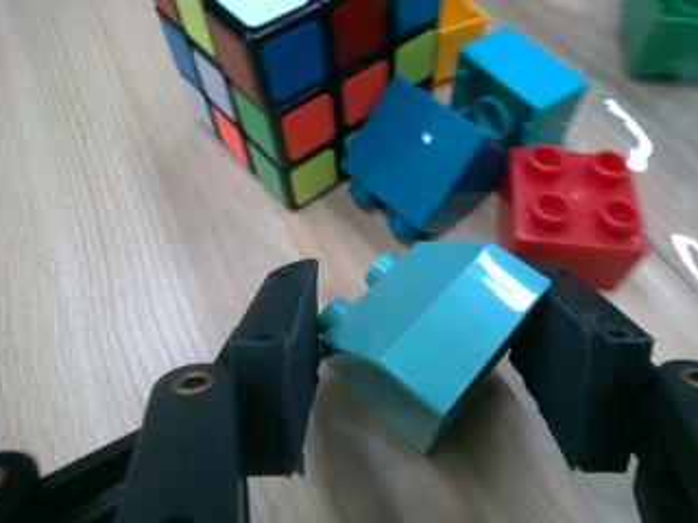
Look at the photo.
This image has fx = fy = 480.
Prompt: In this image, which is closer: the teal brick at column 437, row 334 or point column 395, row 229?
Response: teal brick at column 437, row 334

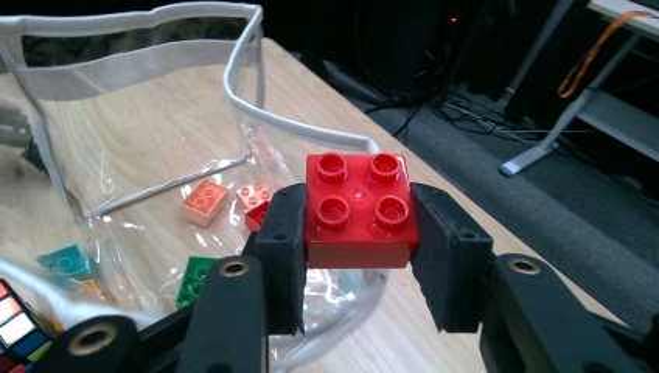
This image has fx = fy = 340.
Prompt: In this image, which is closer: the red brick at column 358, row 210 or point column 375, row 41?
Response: red brick at column 358, row 210

